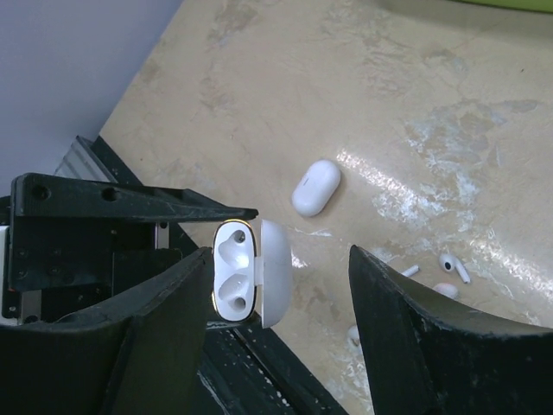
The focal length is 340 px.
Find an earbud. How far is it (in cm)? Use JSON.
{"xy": [450, 263], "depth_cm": 29.6}
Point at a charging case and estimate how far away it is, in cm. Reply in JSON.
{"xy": [252, 263], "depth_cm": 17.3}
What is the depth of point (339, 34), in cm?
42.5
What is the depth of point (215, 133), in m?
0.488
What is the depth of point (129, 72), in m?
0.635
